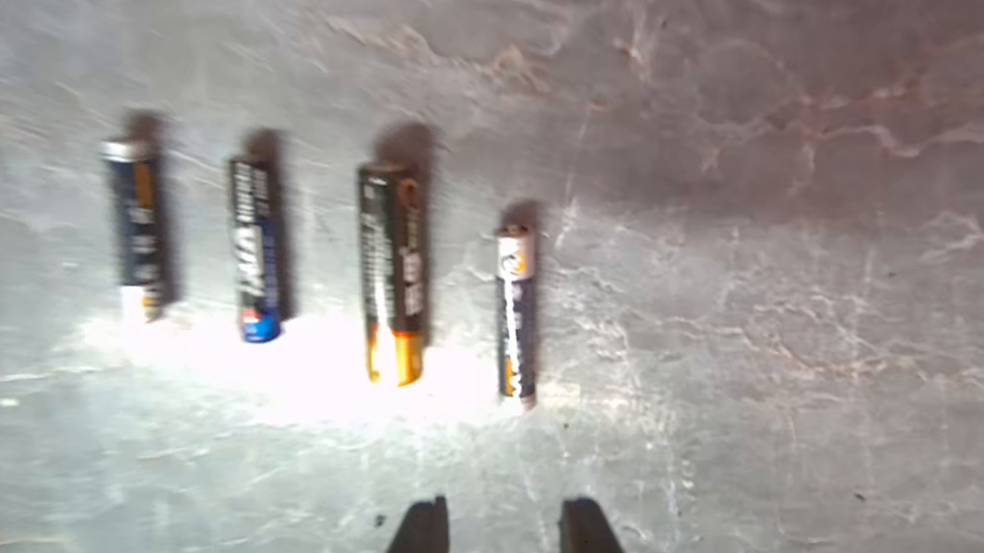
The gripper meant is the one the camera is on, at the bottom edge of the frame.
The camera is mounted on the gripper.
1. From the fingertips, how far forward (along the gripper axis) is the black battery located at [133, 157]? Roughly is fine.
3 in
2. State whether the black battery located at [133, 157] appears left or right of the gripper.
Left
